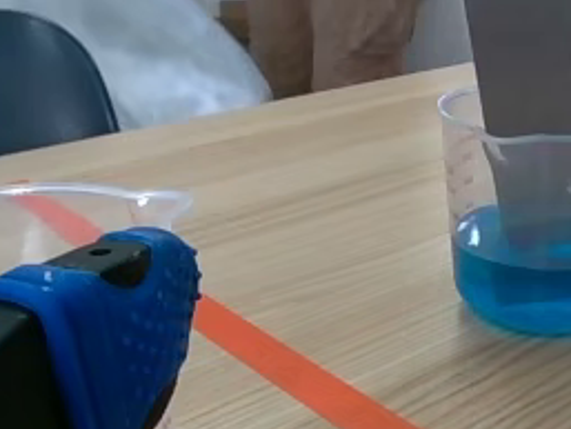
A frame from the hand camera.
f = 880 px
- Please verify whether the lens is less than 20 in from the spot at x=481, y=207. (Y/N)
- Y
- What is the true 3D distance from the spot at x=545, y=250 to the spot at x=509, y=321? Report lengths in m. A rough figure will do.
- about 0.04 m
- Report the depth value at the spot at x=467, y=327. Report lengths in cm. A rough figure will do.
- about 36 cm
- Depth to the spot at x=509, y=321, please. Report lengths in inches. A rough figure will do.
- about 14 in
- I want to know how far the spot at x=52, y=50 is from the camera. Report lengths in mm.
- about 781 mm
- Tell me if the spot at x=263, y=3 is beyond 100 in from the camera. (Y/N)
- N
